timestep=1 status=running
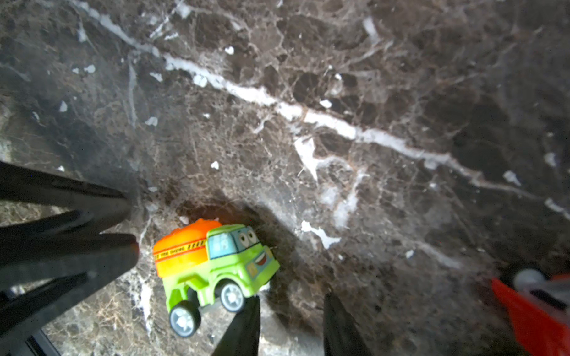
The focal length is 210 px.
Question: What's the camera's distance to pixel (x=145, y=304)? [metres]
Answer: 0.125m

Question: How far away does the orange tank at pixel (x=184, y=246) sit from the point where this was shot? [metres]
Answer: 0.090m

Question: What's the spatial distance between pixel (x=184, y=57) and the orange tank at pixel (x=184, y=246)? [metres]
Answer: 0.090m

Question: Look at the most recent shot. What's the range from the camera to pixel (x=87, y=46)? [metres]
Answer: 0.130m

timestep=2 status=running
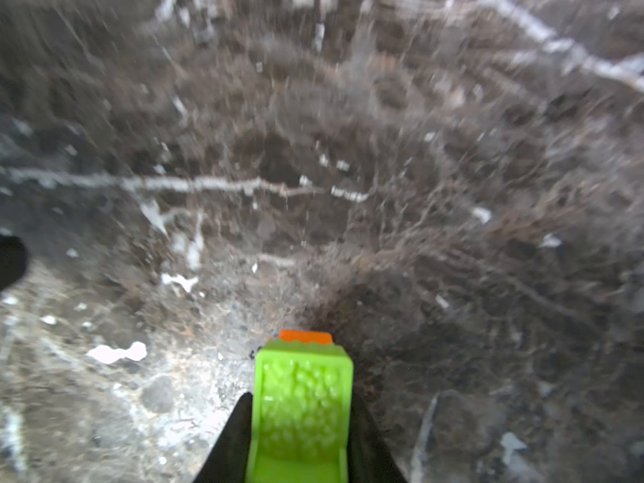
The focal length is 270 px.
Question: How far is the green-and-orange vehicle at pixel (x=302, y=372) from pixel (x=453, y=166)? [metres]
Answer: 0.110m

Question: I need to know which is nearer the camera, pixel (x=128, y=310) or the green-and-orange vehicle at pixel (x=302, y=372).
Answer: the green-and-orange vehicle at pixel (x=302, y=372)

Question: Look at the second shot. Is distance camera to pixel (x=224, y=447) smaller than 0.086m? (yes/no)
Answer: yes

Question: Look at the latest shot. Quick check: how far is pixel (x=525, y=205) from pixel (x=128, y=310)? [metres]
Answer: 0.191m

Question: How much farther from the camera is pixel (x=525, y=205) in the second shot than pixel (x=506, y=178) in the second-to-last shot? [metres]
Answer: 0.049m

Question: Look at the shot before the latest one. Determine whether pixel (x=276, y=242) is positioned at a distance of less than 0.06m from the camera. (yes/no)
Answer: no

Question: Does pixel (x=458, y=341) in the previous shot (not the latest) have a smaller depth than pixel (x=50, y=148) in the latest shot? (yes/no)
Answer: yes

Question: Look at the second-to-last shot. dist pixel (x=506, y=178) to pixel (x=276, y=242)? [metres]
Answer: 0.097m

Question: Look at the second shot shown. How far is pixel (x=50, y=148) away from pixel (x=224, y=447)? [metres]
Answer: 0.176m

